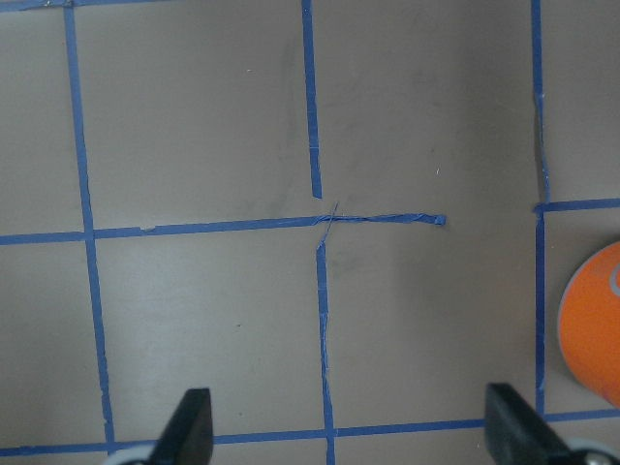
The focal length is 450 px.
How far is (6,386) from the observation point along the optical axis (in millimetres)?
491

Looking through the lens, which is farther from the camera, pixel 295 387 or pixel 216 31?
pixel 295 387

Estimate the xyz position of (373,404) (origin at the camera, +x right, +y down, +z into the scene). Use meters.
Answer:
(0.069, 0.189, 0.498)

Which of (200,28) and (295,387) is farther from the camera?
(295,387)

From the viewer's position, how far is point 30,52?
0.46 m

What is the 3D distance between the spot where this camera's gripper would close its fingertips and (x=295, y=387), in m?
0.35

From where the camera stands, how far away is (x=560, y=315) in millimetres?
478

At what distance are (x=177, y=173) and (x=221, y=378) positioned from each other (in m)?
0.23

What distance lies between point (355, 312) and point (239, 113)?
244 mm

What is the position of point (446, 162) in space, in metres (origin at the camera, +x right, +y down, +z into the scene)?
(0.142, -0.076, 0.475)

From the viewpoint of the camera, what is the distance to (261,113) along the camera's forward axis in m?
0.47

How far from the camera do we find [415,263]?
48.5 centimetres

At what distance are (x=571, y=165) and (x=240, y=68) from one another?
1.190ft

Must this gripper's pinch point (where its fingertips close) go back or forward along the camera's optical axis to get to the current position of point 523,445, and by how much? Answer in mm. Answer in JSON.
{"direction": "back", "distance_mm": 42}

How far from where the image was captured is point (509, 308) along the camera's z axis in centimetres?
49.1

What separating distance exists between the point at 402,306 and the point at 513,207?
0.16m

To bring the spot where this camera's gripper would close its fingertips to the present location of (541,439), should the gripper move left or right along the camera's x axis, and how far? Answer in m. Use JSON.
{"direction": "right", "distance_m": 0.045}

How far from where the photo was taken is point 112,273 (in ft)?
1.58

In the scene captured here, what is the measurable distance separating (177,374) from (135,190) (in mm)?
204

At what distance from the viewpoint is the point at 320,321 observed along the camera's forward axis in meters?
0.49

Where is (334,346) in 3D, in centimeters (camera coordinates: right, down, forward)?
(2.5, 12.3, 49.2)

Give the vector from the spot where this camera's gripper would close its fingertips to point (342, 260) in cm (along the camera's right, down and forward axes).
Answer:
(2.1, -3.0, 32.3)

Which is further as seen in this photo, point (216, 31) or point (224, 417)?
point (224, 417)

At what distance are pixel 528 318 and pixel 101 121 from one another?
1.647ft

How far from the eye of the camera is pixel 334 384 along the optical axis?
0.50 m
